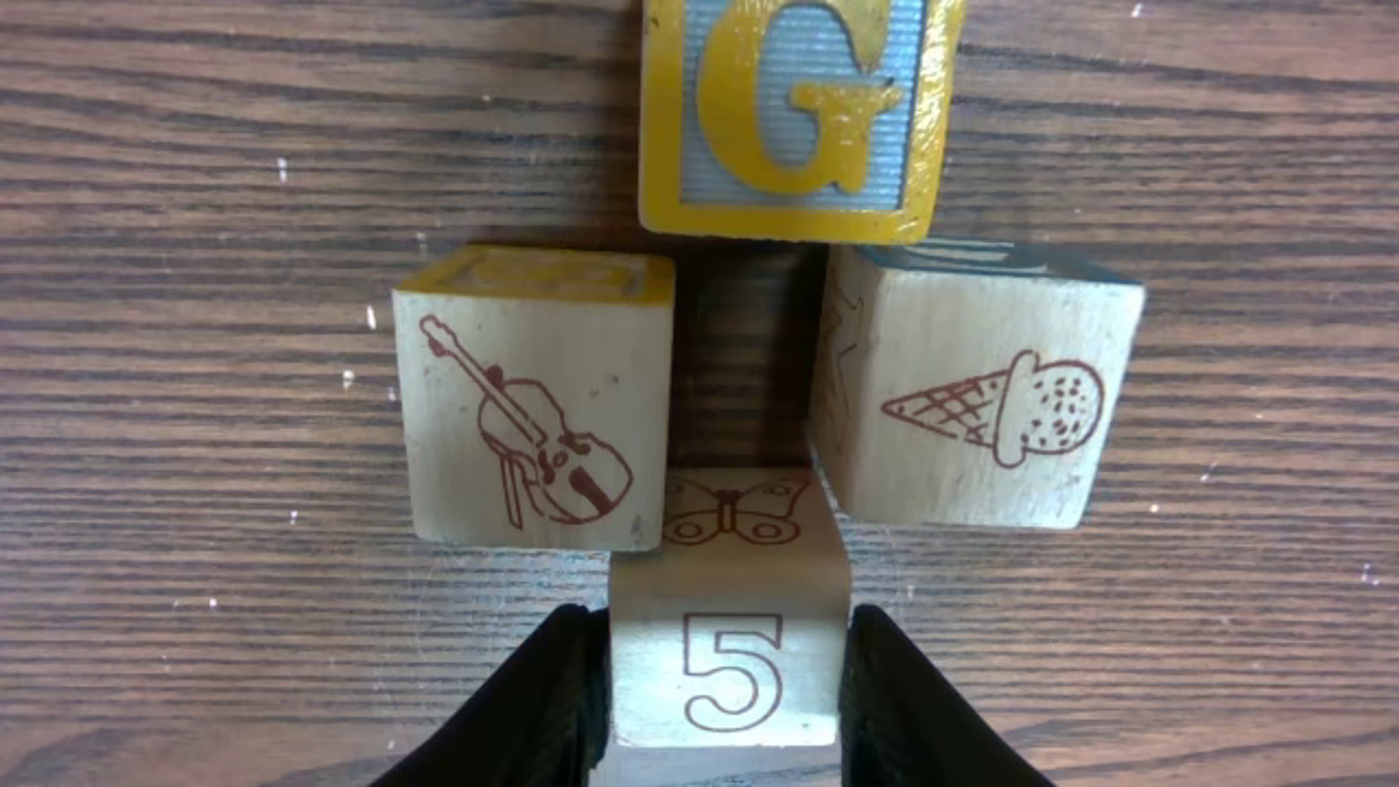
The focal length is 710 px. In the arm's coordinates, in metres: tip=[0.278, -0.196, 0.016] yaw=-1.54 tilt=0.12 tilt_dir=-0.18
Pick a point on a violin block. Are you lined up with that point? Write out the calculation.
Violin block: at (532, 326)
Spot straight below the gripper: (695, 646)
Gap right in the picture ≈ -0.017 m
Gap up in the picture ≈ 0.046 m
Picture right, in the arm's axes = (cos(yaw), sin(yaw)) = (cos(-1.54), sin(-1.54)) = (0.031, -1.000)
Picture up, in the arm's axes = (-sin(yaw), cos(yaw)) = (1.000, 0.031)
Move = gap right · picture right + gap up · picture up = -0.017 · (0.031, -1.000) + 0.046 · (1.000, 0.031) = (0.045, 0.018) m
Target = tip + move = (0.278, -0.196) + (0.045, 0.018) = (0.323, -0.178) m
Length of the move = √(0.045² + 0.018²) = 0.048 m
Lined up (within 0.02 m)? 0.048 ≥ 0.02, so no
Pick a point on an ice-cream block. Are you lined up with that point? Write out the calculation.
Ice-cream block: at (978, 329)
Spot straight below the gripper: (695, 646)
Gap right in the picture ≈ 0.030 m
Gap up in the picture ≈ 0.045 m
Picture right, in the arm's axes = (cos(yaw), sin(yaw)) = (cos(-1.54), sin(-1.54)) = (0.031, -1.000)
Picture up, in the arm's axes = (-sin(yaw), cos(yaw)) = (1.000, 0.031)
Move = gap right · picture right + gap up · picture up = 0.030 · (0.031, -1.000) + 0.045 · (1.000, 0.031) = (0.046, -0.029) m
Target = tip + move = (0.278, -0.196) + (0.046, -0.029) = (0.324, -0.225) m
Length of the move = √(0.046² + (-0.029)²) = 0.054 m
Lined up (within 0.02 m)? 0.054 ≥ 0.02, so no
